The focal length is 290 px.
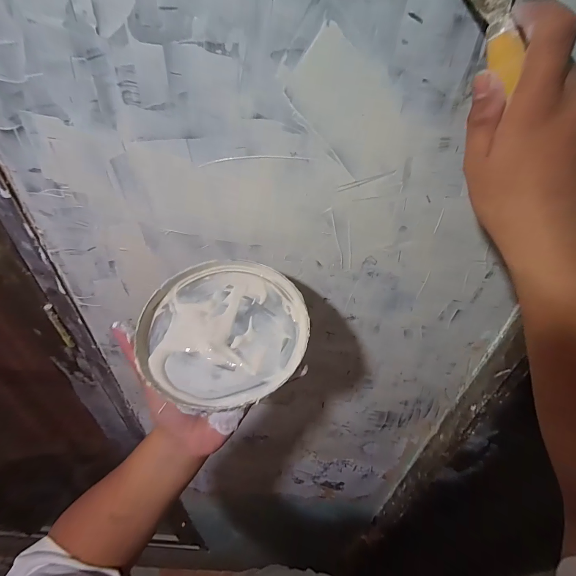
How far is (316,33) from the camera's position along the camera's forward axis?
21.8 cm

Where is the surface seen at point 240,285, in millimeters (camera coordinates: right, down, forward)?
(-49, -2, 306)

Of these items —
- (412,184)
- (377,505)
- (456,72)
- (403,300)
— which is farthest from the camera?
(377,505)

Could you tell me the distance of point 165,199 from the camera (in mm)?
303

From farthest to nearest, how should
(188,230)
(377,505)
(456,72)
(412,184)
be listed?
(377,505), (188,230), (412,184), (456,72)

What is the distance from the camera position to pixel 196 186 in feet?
0.976

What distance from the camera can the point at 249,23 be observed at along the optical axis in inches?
8.45

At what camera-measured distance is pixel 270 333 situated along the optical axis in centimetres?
27.6

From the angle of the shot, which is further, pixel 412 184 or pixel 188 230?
pixel 188 230

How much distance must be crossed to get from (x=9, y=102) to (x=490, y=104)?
1.263 ft

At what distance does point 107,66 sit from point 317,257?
0.823 feet

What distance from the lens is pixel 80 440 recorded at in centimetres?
190.2

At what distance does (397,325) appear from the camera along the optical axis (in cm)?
39.6

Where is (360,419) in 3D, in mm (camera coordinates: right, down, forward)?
(134, 244, 547)

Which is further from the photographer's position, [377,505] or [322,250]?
[377,505]

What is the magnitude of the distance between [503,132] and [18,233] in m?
0.477

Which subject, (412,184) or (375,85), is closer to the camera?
(375,85)

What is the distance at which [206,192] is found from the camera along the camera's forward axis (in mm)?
301

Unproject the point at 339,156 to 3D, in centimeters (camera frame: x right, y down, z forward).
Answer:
(4.7, -12.0, 27.0)

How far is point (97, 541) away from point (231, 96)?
1.456 feet

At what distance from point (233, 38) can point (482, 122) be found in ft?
0.637

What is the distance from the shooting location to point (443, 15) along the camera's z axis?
0.682 ft

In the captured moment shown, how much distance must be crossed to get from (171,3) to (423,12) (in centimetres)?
17.9
